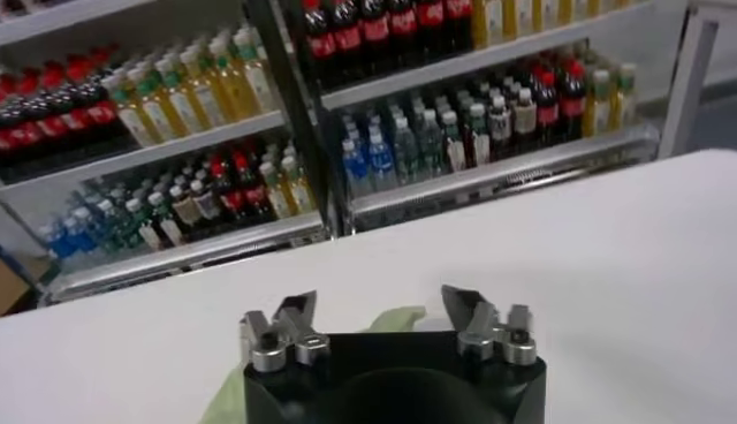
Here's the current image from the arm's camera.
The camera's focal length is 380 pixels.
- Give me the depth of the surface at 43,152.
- roughly 107.1 centimetres
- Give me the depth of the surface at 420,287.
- roughly 32.3 centimetres
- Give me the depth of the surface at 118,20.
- roughly 115.5 centimetres
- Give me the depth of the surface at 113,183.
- roughly 129.8 centimetres
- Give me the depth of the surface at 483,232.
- roughly 35.8 centimetres
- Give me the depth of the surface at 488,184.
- roughly 111.5 centimetres
